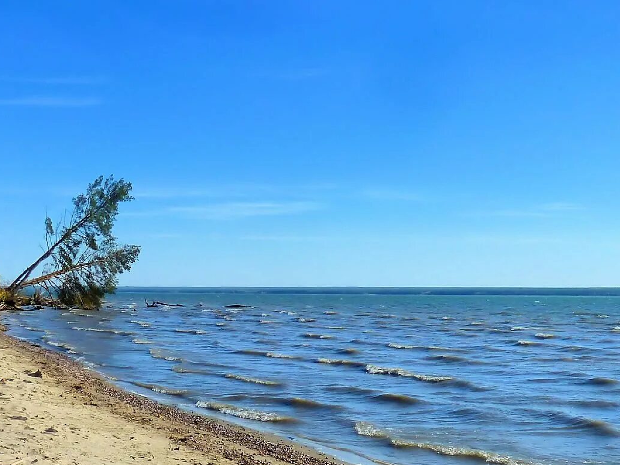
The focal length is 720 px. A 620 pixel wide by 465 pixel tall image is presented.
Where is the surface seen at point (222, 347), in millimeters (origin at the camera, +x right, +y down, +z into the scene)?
(-3419, 4458, 27971)

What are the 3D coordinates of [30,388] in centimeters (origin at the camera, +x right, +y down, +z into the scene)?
(-519, 289, 1330)

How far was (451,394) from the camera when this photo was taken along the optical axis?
56.2 feet

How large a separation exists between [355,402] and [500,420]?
10.5 feet

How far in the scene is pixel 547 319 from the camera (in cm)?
5495

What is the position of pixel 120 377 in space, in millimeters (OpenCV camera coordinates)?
(-4925, 3755, 18664)

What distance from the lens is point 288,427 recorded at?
522 inches

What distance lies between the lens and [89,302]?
50293 millimetres

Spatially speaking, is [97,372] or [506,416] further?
[97,372]

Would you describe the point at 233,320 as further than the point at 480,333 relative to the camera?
Yes

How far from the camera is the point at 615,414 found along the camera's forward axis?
592 inches

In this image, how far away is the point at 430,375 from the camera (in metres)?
20.6

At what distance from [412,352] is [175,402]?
1379 cm

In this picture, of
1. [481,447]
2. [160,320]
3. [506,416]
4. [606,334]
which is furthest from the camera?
[160,320]

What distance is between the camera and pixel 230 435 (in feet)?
38.0

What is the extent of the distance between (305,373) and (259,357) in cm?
452

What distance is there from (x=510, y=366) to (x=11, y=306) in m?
36.2

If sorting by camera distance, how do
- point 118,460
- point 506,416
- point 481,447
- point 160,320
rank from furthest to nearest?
point 160,320, point 506,416, point 481,447, point 118,460

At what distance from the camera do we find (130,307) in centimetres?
6664

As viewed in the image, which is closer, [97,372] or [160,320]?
[97,372]

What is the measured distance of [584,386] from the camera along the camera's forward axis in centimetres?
1892

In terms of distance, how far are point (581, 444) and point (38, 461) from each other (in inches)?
348

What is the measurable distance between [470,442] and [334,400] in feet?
14.4
